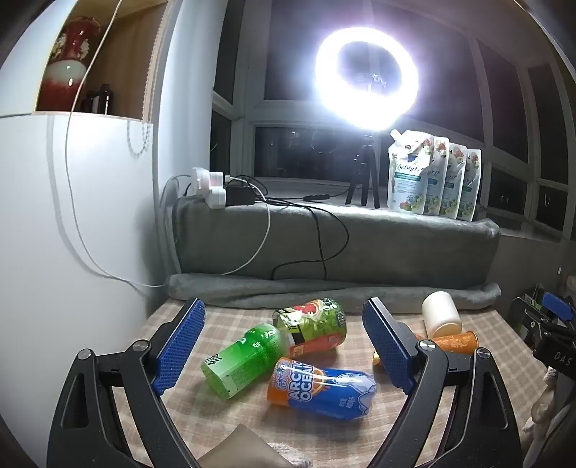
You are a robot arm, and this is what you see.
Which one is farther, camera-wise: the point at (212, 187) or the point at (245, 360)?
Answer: the point at (212, 187)
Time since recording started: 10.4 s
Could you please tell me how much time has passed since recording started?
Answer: 10.4 s have passed since recording started.
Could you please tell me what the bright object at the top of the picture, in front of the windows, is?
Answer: It is a glowing ring light.
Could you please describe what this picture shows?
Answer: A robot gripper with black and blue fingers reaches toward several drink cans and a white cylindrical object on a wood-patterned surface, with a glowing ring light, pouches and cables near the windows behind.
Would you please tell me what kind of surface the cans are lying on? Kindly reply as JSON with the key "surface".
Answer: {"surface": "light wood-patterned surface"}
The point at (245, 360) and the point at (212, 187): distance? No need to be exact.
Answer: 322 mm
